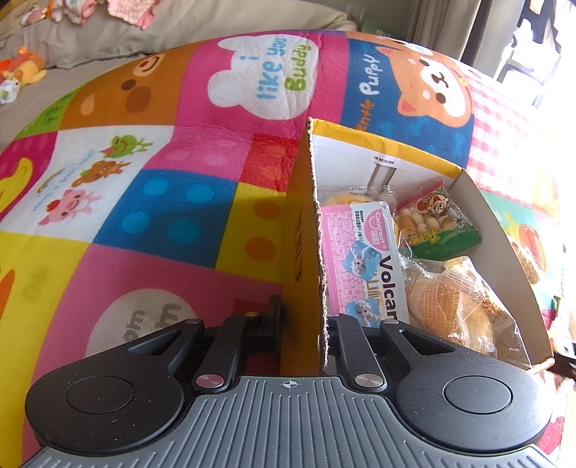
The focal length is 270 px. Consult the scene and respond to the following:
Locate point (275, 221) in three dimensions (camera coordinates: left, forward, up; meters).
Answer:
(0.012, 0.217, 0.014)

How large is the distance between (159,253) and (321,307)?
132 millimetres

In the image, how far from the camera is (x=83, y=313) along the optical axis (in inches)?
5.00

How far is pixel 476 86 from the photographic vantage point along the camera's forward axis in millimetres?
300

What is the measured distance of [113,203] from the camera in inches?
7.56

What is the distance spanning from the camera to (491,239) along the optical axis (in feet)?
0.54

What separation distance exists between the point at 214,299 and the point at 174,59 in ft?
1.01

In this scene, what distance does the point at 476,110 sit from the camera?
0.30 metres

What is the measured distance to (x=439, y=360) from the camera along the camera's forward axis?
0.06 metres

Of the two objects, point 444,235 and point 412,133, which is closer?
point 444,235

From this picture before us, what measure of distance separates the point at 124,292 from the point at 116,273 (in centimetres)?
1.7

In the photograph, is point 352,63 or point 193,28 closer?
point 352,63

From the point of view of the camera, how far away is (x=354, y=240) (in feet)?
0.52

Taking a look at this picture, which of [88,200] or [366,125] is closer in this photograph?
[88,200]

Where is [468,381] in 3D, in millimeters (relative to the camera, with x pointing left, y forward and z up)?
(-47, 52, -38)

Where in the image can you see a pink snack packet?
(364, 259)

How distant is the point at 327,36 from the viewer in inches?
11.64

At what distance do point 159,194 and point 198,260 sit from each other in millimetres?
78
